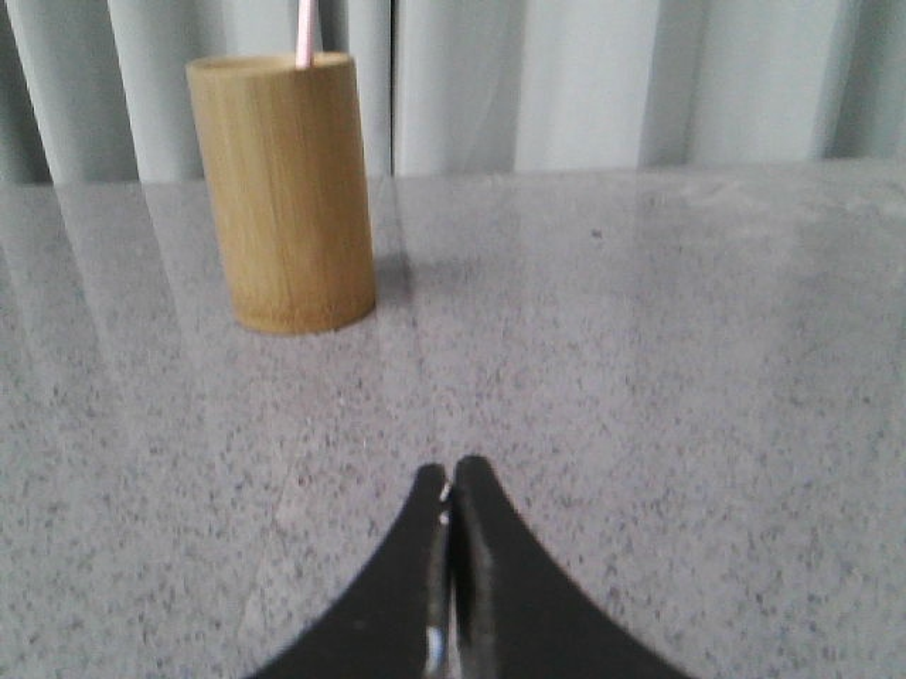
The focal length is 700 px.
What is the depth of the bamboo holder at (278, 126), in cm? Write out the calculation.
Physical size: about 7.6 cm
Opposite edges: (211, 200), (366, 184)
Apparent size = sqrt((366 - 211)^2 + (200 - 184)^2) = 156 px
Depth = focal length * physical size / apparent size = 700 * 7.6 / 156 = 34.1 cm
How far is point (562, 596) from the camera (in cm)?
7.4
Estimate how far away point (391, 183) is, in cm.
64.4
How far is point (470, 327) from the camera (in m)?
0.367
